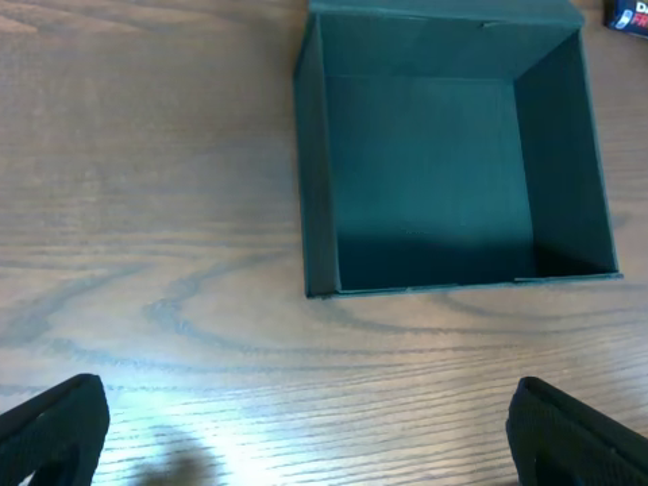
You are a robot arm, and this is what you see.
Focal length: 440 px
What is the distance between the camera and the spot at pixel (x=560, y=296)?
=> Approx. 375 millimeters.
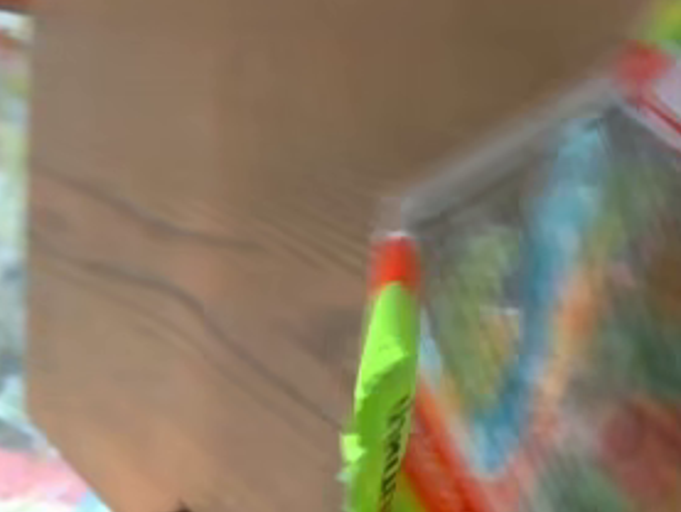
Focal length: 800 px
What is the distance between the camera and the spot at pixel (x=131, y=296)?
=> Approx. 601 millimeters.
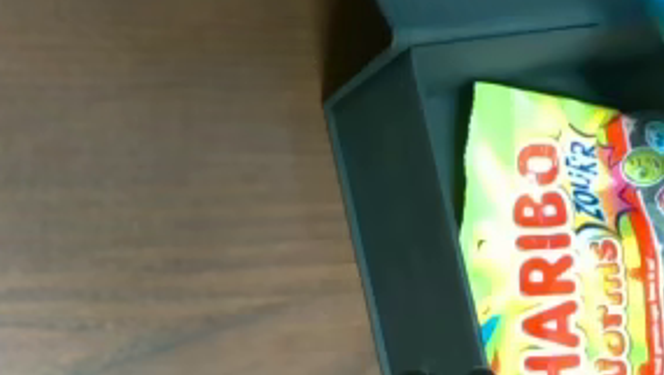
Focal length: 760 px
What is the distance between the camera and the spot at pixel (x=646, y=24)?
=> Approx. 260 millimeters.
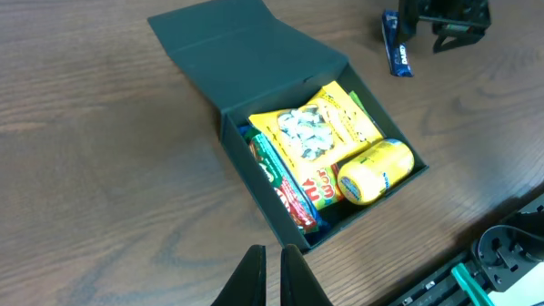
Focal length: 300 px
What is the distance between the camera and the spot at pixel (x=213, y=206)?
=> Approx. 379 millimeters.
